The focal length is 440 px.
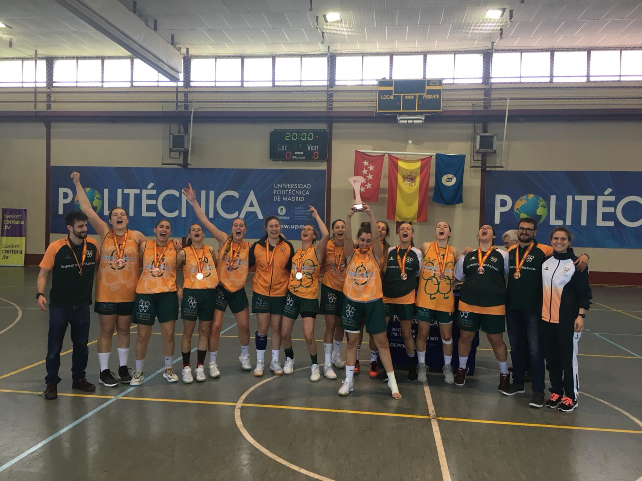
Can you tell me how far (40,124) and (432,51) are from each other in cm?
1462

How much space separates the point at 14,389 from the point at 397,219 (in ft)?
39.9

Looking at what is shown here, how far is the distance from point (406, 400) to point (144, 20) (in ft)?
44.1

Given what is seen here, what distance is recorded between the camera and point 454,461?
3377mm

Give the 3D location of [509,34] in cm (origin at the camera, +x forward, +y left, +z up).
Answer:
(1358, -582, 635)

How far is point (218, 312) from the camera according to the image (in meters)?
5.13

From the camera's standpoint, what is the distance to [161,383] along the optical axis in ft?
16.3

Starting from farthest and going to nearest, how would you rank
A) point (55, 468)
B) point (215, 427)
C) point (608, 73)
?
point (608, 73), point (215, 427), point (55, 468)

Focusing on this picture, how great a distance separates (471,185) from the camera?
1495 cm

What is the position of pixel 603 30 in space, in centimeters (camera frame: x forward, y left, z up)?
(1303, -834, 622)

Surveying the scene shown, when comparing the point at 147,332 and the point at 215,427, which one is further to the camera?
the point at 147,332

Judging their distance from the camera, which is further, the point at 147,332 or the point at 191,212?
the point at 191,212

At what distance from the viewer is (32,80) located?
660 inches

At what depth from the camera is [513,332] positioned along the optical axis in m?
4.80

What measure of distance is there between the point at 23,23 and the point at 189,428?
15.1 m

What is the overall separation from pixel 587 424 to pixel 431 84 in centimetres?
1198

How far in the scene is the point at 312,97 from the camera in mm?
15633

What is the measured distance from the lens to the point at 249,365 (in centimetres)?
551

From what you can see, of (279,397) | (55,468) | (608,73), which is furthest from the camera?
(608,73)

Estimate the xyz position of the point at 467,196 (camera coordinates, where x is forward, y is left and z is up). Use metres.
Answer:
(14.96, -4.99, 1.49)

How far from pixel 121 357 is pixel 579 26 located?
48.1 feet

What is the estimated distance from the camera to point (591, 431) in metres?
3.99

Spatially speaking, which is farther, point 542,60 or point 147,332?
point 542,60
